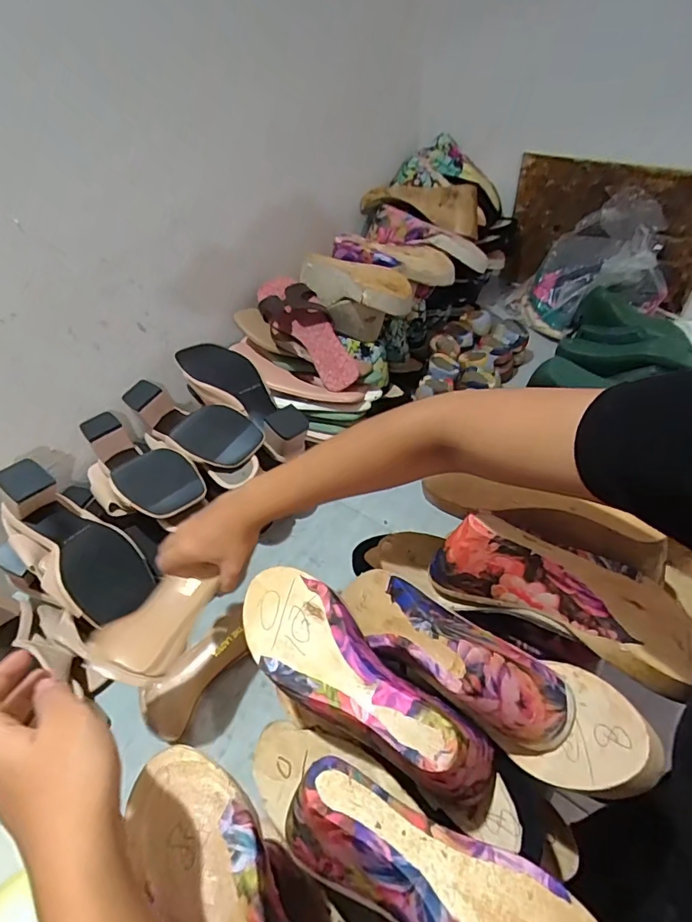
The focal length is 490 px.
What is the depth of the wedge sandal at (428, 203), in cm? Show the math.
Opposite edges: (362, 197), (478, 226)
True size: about 22.9 cm
Size in the image = sqrt((478 - 362)^2 + (226 - 197)^2) = 120 px
Distance from the camera = focal length * true size / size in the image = 490 * 22.9 / 120 = 93.5 cm
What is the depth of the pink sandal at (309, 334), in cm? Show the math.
Opposite edges: (273, 279), (341, 392)
True size: about 20.9 cm
Size in the image = sqrt((341 - 273)^2 + (392 - 279)^2) = 132 px
Distance from the camera = focal length * true size / size in the image = 490 * 20.9 / 132 = 77.6 cm
